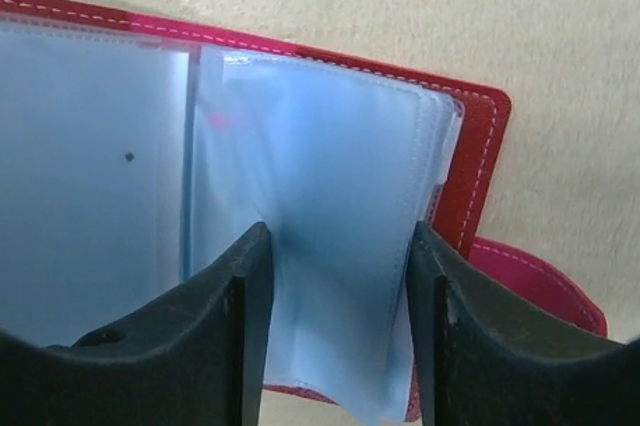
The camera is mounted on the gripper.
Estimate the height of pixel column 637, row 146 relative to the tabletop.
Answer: 0.0 centimeters
